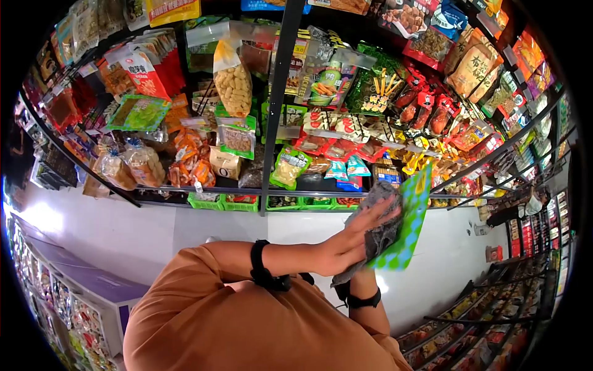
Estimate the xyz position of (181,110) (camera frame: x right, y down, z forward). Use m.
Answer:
(-0.468, -0.322, 0.645)

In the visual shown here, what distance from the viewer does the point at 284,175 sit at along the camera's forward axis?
3.377 feet

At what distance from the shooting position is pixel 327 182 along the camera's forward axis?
115.1 cm

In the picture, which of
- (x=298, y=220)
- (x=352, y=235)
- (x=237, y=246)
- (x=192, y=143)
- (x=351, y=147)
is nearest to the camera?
(x=352, y=235)

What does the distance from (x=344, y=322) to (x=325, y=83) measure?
63.7cm

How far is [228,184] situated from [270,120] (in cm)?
67.0

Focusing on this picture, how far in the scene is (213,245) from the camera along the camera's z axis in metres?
0.32

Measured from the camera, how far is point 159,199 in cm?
124.8

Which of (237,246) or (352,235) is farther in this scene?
(237,246)

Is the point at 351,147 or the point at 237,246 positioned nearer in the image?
the point at 237,246

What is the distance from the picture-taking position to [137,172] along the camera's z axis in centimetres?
75.5

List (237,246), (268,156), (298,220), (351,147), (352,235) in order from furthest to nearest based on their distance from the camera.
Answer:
(298,220), (351,147), (268,156), (237,246), (352,235)

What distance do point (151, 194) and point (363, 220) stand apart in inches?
62.27

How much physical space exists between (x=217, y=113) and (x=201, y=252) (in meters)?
0.49

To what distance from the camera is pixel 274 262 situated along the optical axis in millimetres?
299

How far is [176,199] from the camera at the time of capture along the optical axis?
128.7 cm

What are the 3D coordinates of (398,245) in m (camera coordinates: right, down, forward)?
(0.132, 0.073, 0.204)

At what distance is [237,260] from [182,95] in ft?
2.12

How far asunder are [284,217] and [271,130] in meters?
1.20

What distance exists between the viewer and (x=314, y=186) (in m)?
1.14

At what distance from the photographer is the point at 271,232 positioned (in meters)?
1.51

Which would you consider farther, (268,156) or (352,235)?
(268,156)

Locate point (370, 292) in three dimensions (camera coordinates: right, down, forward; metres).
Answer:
(0.149, 0.204, 0.308)
